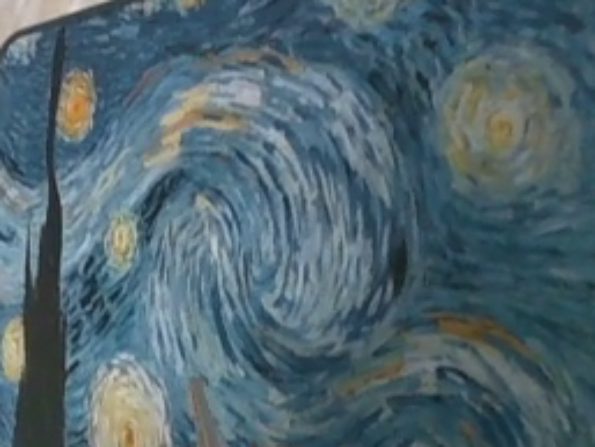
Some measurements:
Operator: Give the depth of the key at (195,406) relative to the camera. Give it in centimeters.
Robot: 12.2 cm.
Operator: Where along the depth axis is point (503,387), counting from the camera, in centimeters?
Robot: 8.8 cm.
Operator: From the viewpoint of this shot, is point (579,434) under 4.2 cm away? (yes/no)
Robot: No.
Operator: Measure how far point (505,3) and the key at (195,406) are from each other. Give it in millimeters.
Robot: 65 mm.
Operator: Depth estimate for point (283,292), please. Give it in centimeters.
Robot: 11.1 cm.
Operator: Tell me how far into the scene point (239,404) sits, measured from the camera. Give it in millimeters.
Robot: 115 mm.
